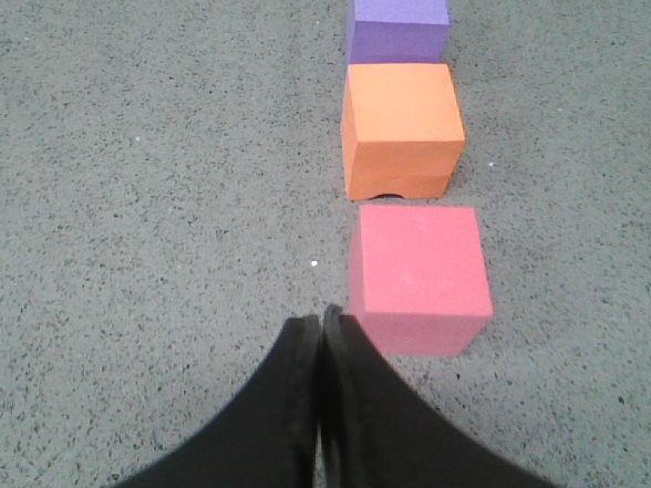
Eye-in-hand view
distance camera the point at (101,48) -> About 40.6 centimetres.
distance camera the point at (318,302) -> About 31.5 centimetres.
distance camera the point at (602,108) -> About 40.5 centimetres.
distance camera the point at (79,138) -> About 36.3 centimetres.
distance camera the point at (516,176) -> About 36.9 centimetres.
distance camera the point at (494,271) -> About 33.2 centimetres.
